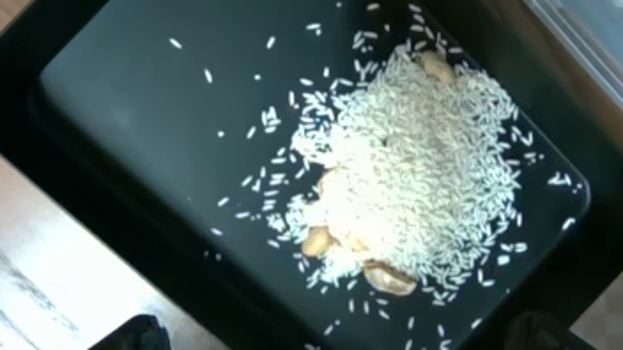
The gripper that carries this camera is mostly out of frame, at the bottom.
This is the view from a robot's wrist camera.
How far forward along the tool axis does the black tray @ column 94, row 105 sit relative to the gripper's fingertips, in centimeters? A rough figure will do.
18 centimeters.

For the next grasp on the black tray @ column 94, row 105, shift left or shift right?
Left.

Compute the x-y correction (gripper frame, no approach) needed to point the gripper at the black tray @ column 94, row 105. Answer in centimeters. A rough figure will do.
Left: 11 centimeters, then down: 3 centimeters.

